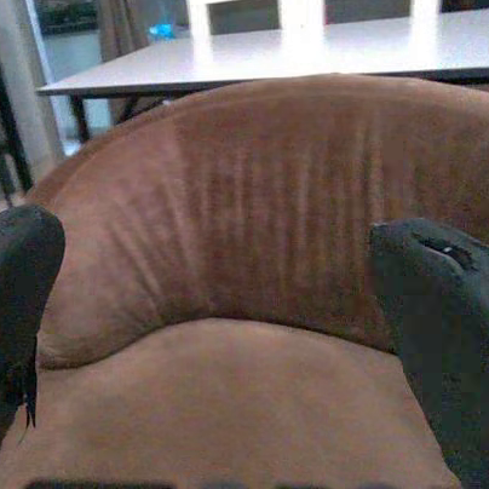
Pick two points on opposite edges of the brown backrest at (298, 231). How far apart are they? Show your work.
Real size ≈ 39.2 cm
Opposite edges: (290, 79), (303, 326)
Size in pixels = √((303 - 290)² + (326 - 79)²) = 247 px
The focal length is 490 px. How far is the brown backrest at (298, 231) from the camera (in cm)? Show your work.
Distance from the camera = focal length · real size / size in pixels = 490 · 39.2 / 247 = 77.8 cm
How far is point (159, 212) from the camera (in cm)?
78.9
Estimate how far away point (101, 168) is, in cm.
78.4
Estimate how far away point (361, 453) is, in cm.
54.8
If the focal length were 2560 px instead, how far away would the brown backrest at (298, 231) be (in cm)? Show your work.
Distance from the camera = focal length · real size / size in pixels = 2560 · 39.2 / 247 = 406.3 cm
